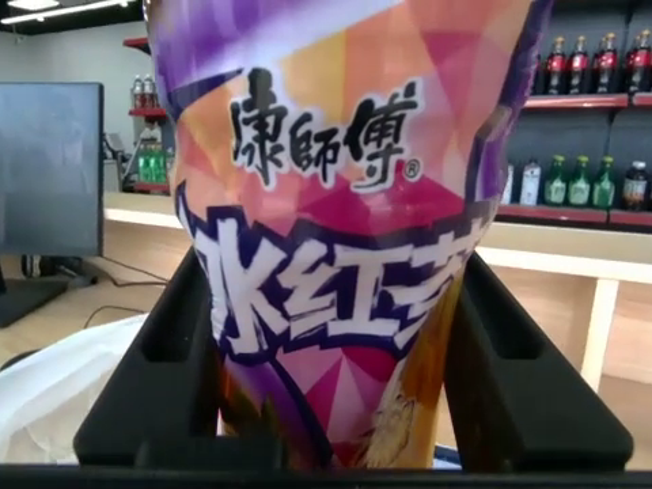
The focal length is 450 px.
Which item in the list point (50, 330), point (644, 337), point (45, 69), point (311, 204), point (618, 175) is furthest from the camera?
point (45, 69)

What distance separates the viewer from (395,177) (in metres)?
0.063

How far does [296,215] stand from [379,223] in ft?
0.040

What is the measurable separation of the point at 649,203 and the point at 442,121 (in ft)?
7.034

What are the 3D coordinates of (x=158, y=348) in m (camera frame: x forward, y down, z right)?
(0.082, 0.020, -0.032)

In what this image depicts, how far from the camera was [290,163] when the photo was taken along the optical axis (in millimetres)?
61

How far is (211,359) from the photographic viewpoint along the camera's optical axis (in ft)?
0.270

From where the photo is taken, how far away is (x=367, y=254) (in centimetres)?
6.7

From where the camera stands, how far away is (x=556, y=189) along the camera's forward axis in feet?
6.246

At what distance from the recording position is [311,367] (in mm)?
76

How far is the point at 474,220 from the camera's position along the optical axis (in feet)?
0.238

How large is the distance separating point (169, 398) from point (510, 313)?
0.066 m

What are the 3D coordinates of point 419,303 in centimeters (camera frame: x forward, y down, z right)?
(7.5, 1.0, 1.5)

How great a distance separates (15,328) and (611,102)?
80.15 inches

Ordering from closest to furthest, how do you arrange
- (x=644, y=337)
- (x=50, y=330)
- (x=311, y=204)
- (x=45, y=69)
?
(x=311, y=204) < (x=644, y=337) < (x=50, y=330) < (x=45, y=69)

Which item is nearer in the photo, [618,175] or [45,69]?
[618,175]

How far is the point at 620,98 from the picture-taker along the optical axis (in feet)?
5.712

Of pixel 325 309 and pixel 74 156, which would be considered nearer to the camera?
pixel 325 309

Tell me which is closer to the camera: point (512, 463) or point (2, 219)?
point (512, 463)

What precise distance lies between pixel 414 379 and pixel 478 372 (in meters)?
0.012

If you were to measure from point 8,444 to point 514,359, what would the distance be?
0.497m

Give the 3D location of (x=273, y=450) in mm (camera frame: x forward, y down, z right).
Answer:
(61, 29, -7)

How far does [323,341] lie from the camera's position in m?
0.074
